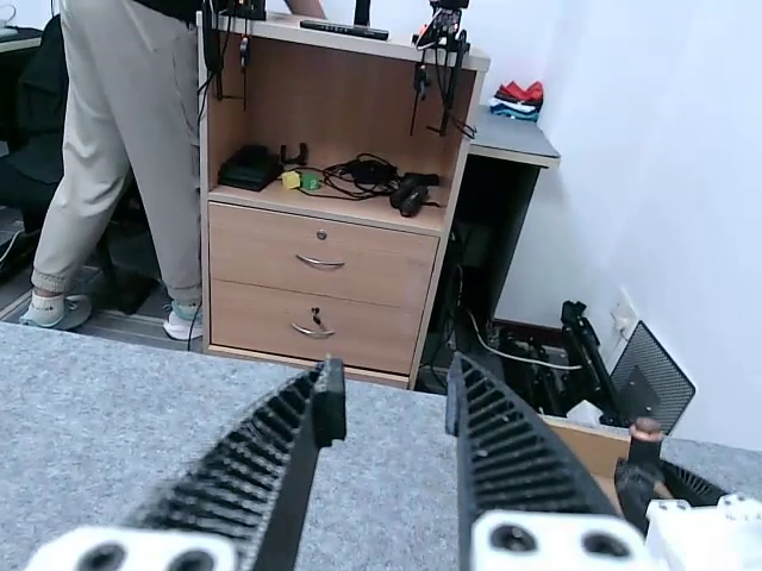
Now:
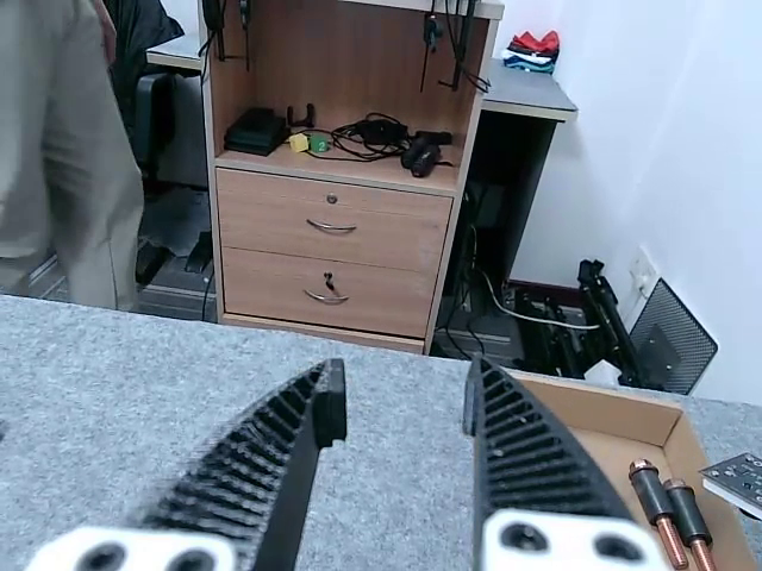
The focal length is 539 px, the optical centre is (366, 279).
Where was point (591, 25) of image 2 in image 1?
[573, 78]
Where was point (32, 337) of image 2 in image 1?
[23, 363]
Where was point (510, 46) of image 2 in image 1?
[496, 95]
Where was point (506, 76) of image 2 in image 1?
[492, 123]
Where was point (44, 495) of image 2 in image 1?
[30, 520]
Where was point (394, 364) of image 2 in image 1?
[379, 398]
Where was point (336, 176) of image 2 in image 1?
[326, 213]
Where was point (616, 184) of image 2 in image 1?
[597, 229]
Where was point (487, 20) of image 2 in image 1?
[474, 72]
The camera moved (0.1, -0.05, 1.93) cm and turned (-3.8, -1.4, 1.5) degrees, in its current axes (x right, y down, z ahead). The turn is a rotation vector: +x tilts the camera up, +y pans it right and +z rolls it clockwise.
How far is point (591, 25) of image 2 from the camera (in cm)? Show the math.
In image 1: (573, 78)
Lens distortion: small
With the camera's turn undone = (573, 78) rotated by (3.8, 1.4, -1.5) degrees = (588, 28)
Parallax in x = 588 - 591 = -3 px, too small to triangulate
Estimated depth ≈ 141.1 cm
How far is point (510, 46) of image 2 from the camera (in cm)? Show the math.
In image 1: (496, 95)
Lens distortion: small
With the camera's turn undone = (496, 95) rotated by (3.8, 1.4, -1.5) degrees = (508, 49)
Parallax in y = 49 - 46 = 3 px, too small to triangulate
Estimated depth ≈ 151.1 cm
